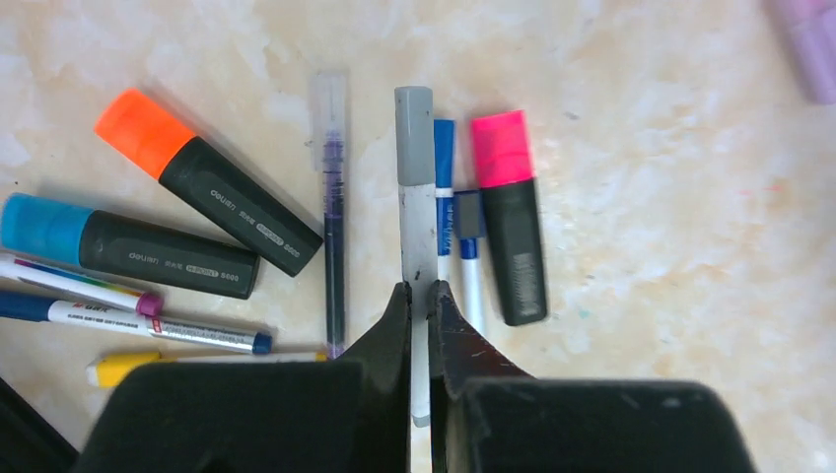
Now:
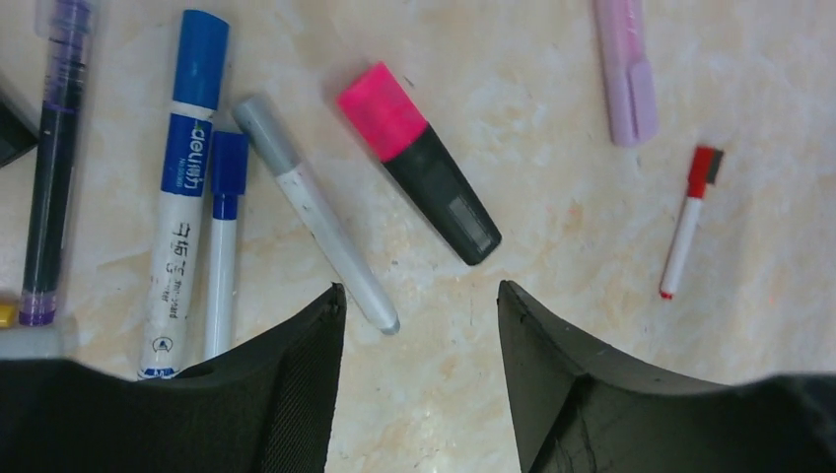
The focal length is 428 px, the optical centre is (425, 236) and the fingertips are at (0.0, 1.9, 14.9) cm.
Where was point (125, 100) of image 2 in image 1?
[365, 196]
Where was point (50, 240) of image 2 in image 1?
[337, 309]
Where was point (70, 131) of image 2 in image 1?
[340, 230]
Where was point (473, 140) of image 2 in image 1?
[644, 148]
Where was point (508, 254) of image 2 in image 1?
[705, 248]
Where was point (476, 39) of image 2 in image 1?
[627, 57]
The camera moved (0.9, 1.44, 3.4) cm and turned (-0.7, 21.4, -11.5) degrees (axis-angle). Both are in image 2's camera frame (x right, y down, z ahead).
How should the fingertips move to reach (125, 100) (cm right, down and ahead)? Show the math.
Same point in image 1: (365, 196)
Lens distortion: small
Without the rotation = (365, 196) rotated by (0.7, -21.4, 11.5) degrees = (197, 155)
Disparity in x = 197 - 125 = 72 px
Pixels from centre = 197 - 425 = -228 px
Depth = (focal length × move right - pixels from centre × move ahead) / disparity = (428 × 0.9 - (-228) × 3.4) / 72 = (385.2 - (-775.2)) / 72 = 1160.4 / 72 = 16.1 cm
Right of the camera = (x - centre x) × depth / focal length = (125 - 425) × 16.1 / 428 = -11.3 cm
Down from the camera = (y - centre y) × depth / focal length = (100 - 236) × 16.1 / 428 = -5.1 cm
Offset = (right, down, depth) - fingertips = (-11.3, -5.1, 16.1) - (0.0, 1.9, 14.9) = (-11.3, -7.0, 1.2) cm
Would the fingertips close on that exact spot? no
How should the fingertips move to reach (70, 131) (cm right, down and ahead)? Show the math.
Same point in image 1: (340, 230)
Lens distortion: small
Without the rotation = (340, 230) rotated by (0.7, -21.4, 11.5) degrees = (156, 186)
Disparity in x = 156 - 70 = 86 px
Pixels from centre = 156 - 425 = -269 px
Depth = (focal length × move right - pixels from centre × move ahead) / disparity = (428 × 0.9 - (-269) × 3.4) / 86 = (385.2 - (-914.6)) / 86 = 1299.8 / 86 = 15.1 cm
Right of the camera ≈ -12.7 cm
Down from the camera ≈ -3.8 cm
Offset = (right, down, depth) - fingertips = (-12.7, -3.8, 15.1) - (0.0, 1.9, 14.9) = (-12.7, -5.7, 0.2) cm
Would the fingertips close on that exact spot? no
